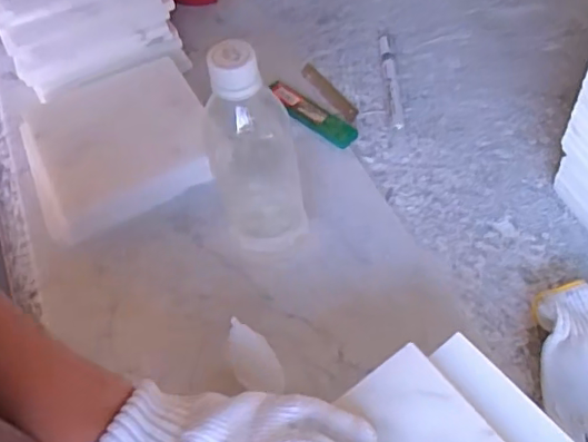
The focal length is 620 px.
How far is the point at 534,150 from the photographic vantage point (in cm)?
59.1

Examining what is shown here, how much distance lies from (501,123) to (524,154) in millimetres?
46

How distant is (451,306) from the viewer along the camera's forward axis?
0.502m

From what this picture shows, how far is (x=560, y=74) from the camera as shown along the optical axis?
65.3 centimetres

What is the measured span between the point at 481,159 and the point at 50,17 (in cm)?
43.0

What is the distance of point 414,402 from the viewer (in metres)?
0.373

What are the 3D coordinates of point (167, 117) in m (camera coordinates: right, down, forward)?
(-0.119, -0.099, 0.603)

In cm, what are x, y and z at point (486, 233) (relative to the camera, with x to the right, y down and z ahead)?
(17.3, 1.1, 54.2)

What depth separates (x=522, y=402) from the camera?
37.6 centimetres

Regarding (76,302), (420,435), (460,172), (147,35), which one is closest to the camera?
(420,435)

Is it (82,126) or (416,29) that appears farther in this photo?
(416,29)

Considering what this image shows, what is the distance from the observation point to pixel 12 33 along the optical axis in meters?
0.600

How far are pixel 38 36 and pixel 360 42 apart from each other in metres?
0.334

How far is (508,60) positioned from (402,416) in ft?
1.507

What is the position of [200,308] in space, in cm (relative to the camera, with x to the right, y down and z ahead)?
(-7.5, 7.1, 51.8)

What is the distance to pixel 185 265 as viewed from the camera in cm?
53.8

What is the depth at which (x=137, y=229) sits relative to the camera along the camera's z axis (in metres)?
0.561

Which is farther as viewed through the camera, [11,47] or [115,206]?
[11,47]

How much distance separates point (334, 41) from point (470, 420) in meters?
0.483

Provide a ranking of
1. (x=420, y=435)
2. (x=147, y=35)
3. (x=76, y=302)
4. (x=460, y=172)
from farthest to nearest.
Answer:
1. (x=147, y=35)
2. (x=460, y=172)
3. (x=76, y=302)
4. (x=420, y=435)

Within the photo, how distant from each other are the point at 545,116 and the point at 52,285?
494 millimetres

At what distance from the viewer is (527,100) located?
24.94 inches

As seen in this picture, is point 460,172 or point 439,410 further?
point 460,172
